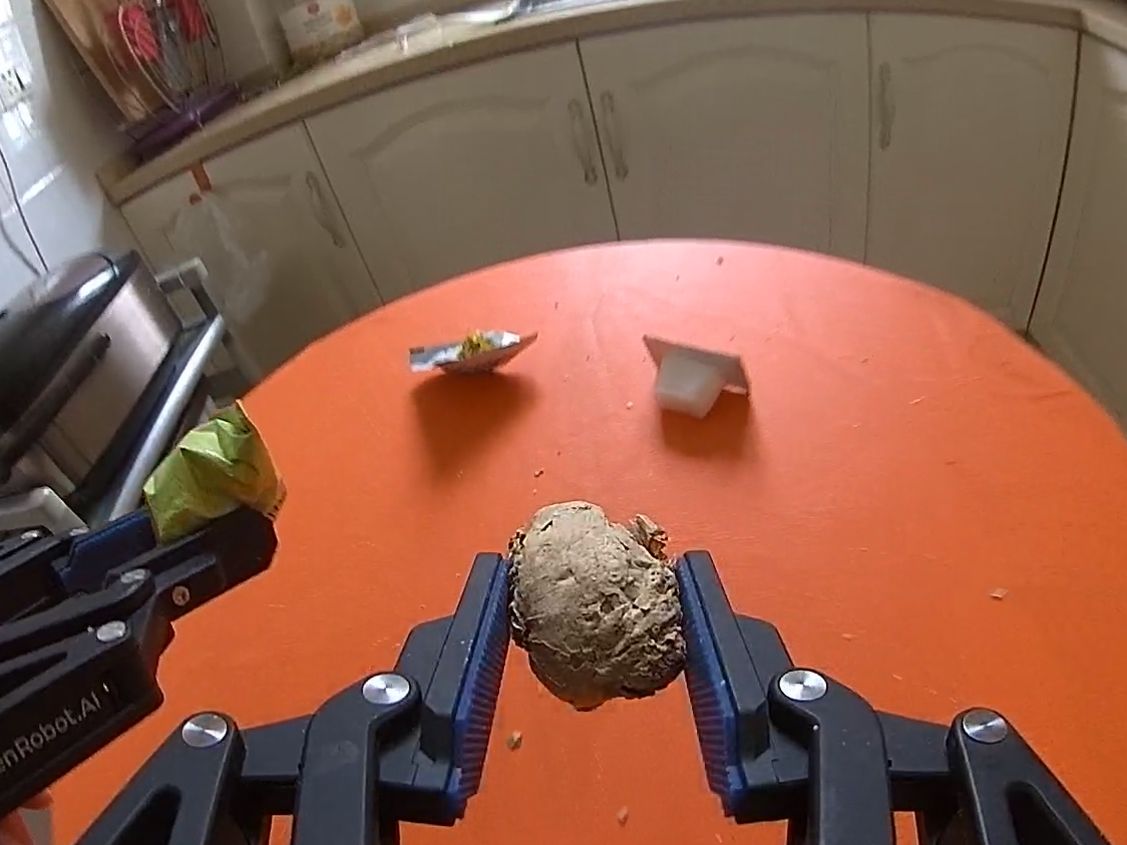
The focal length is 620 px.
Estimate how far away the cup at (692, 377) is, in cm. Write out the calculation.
Actual size ≈ 3.0 cm
Edge pixels: (685, 415), (699, 348)
Size in pixels = sqrt((699 - 685)^2 + (415 - 348)^2) = 68 px
Distance from the camera = focal length * actual size / size in pixels = 620 * 3.0 / 68 = 27.4 cm
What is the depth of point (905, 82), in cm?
74.9
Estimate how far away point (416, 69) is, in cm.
75.3
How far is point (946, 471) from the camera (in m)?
0.23
